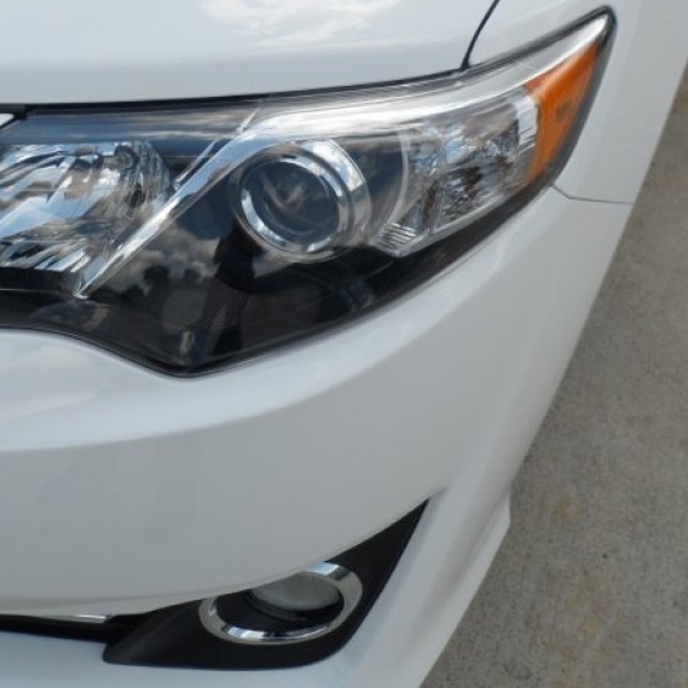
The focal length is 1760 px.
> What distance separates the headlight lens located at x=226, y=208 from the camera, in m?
Roughly 1.240 meters from the viewpoint.
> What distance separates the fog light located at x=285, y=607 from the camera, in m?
Roughly 1.342 meters from the viewpoint.
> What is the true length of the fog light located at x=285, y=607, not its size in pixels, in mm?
123 millimeters, roughly.
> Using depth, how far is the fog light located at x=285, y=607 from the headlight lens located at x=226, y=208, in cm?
About 32.5 centimeters.
